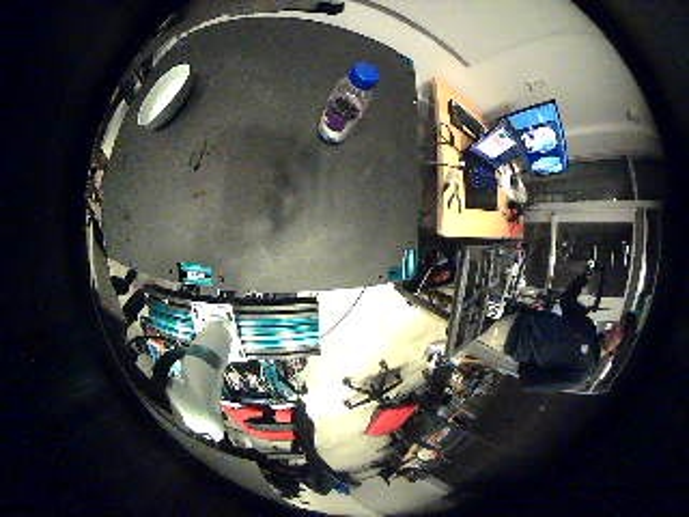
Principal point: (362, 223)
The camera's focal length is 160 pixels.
Can you tell me whether point (352, 343) or the orange desk at (457, 173) is closer to the camera?

the orange desk at (457, 173)

How far back from the lens is the dark table at (259, 194)? Measure in mm.

around 287mm

From this vantage point, how far off is point (412, 367)? Measure in mm.

around 1468mm

quick q: point (255, 244) farther from cam than point (298, 106)?

no

please estimate depth for point (511, 179)
Measure in mm.

around 1045mm

Which one is closer to the lens, point (302, 93) or point (423, 281), in this image?

point (302, 93)

